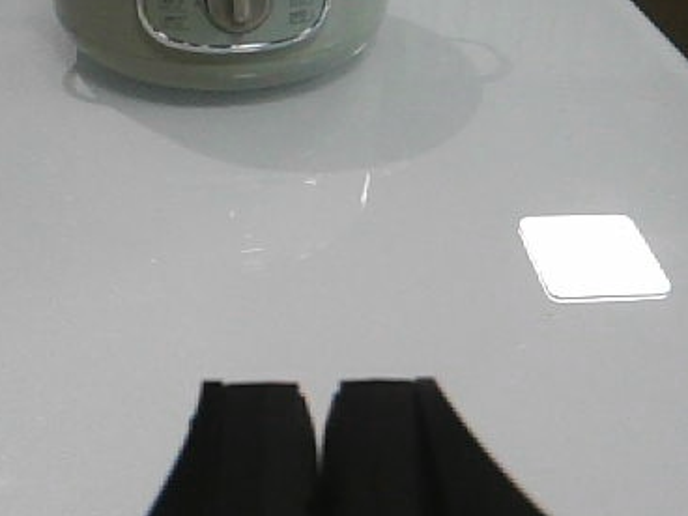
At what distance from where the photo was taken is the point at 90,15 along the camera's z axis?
1.940ft

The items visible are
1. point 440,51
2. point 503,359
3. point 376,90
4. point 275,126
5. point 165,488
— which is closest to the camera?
point 165,488

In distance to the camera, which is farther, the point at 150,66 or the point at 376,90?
the point at 376,90

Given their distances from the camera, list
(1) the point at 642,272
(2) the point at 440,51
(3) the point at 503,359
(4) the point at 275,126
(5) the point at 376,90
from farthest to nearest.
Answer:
(2) the point at 440,51 → (5) the point at 376,90 → (4) the point at 275,126 → (1) the point at 642,272 → (3) the point at 503,359

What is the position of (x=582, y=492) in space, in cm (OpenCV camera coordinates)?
(9.7, 9.6, 39.1)

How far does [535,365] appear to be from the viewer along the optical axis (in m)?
0.442

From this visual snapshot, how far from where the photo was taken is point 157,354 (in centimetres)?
43.2

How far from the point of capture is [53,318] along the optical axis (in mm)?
448

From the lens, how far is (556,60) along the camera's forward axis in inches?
27.56

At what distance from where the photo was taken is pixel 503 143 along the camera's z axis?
0.603 meters

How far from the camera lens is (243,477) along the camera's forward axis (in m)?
0.099

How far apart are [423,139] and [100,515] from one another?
1.075 ft

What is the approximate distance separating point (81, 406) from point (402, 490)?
1.093ft

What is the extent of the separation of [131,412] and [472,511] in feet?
1.096

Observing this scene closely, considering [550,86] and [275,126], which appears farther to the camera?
[550,86]

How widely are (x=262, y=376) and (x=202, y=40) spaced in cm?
24.4

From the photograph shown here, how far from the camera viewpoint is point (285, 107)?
2.043ft

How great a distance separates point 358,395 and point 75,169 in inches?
18.58

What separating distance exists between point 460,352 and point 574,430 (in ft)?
0.204

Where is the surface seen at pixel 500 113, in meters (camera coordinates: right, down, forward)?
(0.107, -0.100, 0.634)

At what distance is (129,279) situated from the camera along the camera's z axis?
18.61 inches

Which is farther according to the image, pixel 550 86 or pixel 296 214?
pixel 550 86

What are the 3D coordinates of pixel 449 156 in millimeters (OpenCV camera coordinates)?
(67, -65, 584)
